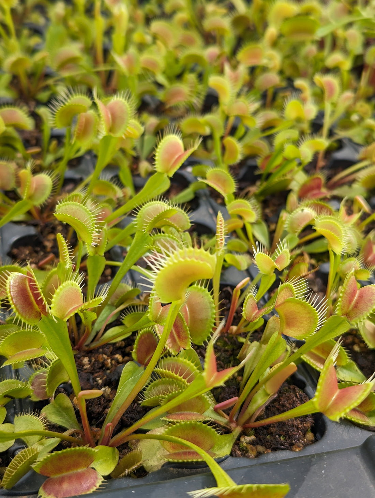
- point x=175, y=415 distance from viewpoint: 8.8 inches
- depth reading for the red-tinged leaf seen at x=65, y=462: 8.3 inches
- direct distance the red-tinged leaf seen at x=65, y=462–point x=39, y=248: 4.6 inches
